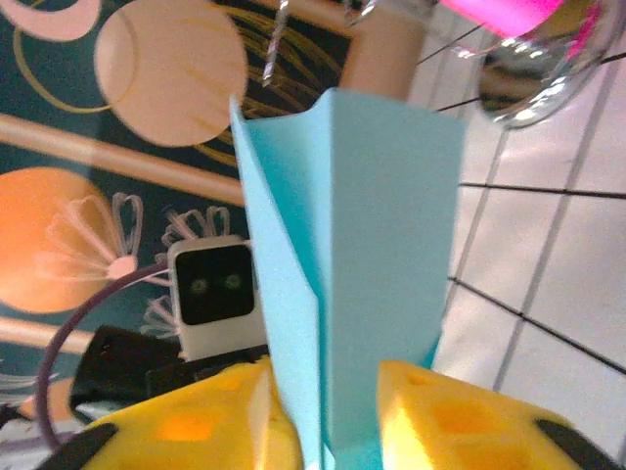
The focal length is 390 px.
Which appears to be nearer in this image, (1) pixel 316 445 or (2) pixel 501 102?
(1) pixel 316 445

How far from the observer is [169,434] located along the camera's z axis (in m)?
0.070

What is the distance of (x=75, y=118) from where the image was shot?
2.126ft

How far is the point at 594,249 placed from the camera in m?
0.255

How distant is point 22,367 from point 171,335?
272 millimetres

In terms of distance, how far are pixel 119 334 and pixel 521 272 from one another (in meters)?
0.308

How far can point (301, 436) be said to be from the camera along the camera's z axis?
131 mm

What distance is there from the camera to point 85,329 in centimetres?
69.2

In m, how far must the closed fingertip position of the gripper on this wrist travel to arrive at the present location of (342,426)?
0.027

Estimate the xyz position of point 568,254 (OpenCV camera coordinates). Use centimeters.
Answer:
(18.3, 1.1, 27.3)

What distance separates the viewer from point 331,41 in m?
0.692

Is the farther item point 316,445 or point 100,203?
point 100,203

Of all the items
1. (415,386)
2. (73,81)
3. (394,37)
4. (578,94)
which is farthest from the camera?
(394,37)

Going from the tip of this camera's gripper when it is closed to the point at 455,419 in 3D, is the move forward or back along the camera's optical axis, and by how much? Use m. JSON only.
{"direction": "back", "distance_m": 0.022}

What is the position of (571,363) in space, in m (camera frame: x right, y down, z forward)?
(0.169, 0.081, 0.250)

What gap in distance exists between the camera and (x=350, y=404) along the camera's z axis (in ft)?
0.359

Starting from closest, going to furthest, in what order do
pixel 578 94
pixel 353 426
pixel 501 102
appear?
pixel 353 426 < pixel 578 94 < pixel 501 102

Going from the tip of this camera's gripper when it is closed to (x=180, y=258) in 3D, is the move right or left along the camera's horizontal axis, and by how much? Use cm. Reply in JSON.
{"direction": "left", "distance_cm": 6.9}

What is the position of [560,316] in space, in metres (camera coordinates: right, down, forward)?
(0.173, 0.054, 0.267)

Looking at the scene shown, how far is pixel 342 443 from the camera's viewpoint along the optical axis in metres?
0.112

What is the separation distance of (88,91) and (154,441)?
737 mm

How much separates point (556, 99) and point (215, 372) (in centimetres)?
32.7

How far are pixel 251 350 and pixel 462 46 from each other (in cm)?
49.1

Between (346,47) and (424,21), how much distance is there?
144 millimetres

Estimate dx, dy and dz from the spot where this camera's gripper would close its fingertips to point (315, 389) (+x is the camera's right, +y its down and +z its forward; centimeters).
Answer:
(-0.1, 0.8, 1.6)

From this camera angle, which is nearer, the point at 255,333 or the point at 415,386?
the point at 415,386

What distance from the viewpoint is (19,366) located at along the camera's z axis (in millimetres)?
695
